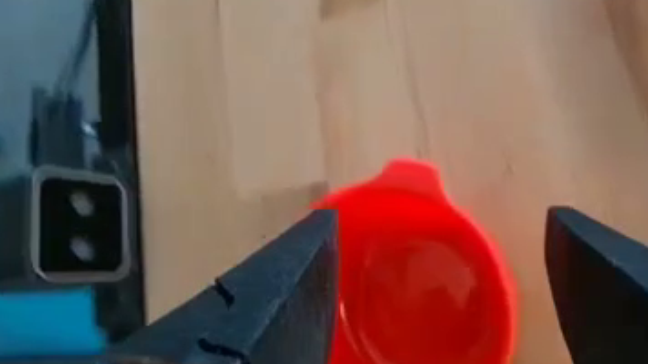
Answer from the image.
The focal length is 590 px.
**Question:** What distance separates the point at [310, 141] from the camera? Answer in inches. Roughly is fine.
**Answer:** 10 inches.

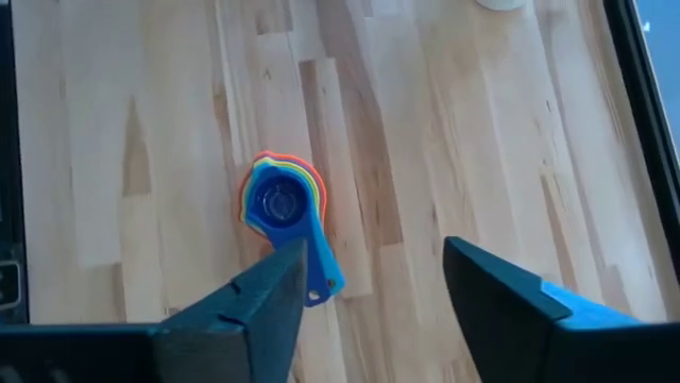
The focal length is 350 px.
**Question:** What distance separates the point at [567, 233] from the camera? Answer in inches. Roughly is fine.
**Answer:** 16 inches.

